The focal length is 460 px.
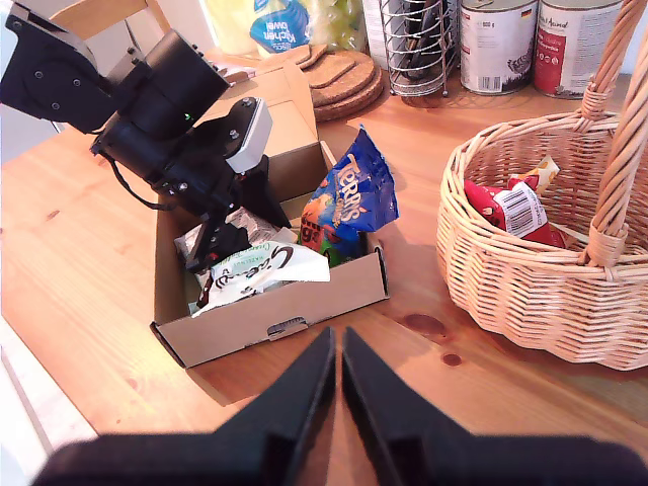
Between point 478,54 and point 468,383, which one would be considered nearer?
point 468,383

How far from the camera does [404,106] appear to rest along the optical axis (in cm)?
67.8

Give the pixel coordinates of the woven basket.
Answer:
(537, 274)

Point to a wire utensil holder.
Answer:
(420, 46)

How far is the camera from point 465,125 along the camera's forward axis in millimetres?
615

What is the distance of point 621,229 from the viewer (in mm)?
249

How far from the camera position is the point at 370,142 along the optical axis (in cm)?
41.0

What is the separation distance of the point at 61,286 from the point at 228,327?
0.266 m

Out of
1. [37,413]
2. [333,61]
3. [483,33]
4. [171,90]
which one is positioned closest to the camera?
[171,90]

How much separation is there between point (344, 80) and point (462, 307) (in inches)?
16.86

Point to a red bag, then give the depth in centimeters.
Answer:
(506, 208), 33.1 centimeters

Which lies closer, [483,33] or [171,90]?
[171,90]

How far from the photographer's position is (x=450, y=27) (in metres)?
0.628

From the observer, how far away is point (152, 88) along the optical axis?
341 millimetres

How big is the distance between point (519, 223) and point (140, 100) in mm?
294

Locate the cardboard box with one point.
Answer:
[274, 319]

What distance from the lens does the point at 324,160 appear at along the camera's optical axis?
552 mm

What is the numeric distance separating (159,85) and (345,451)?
0.994ft

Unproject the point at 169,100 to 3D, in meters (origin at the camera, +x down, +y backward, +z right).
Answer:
(-0.110, -0.348, -0.122)

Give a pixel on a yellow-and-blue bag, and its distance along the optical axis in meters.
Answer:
[274,20], 0.756 meters

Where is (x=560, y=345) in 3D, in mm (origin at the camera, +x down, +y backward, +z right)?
(72, -329, 164)

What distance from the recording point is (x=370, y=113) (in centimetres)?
68.1
